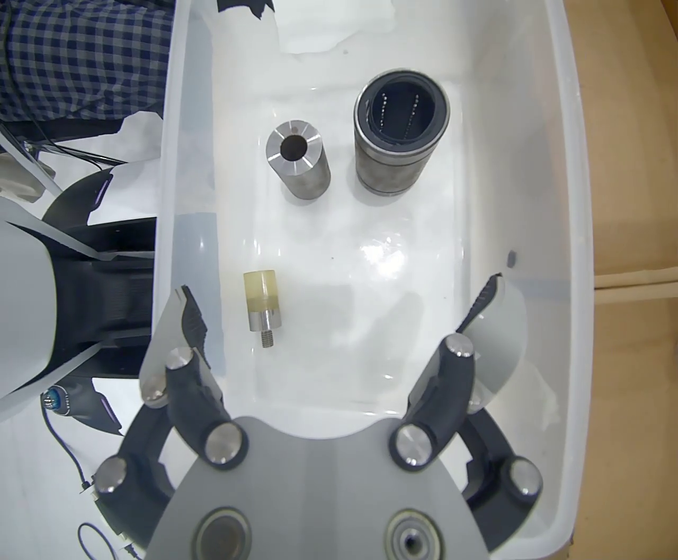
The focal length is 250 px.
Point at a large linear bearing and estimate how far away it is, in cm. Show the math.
Location: (402, 143)
Opposite edges: (354, 108), (432, 152)
Apparent span = √((432 − 354)² + (152 − 108)²) = 90 px
Actual span ≈ 4.9 cm
Depth = focal length × actual span / apparent span = 250 × 4.9 / 90 = 13.6 cm
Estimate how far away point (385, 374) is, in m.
0.20
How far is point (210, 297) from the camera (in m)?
0.22
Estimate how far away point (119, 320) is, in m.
0.49
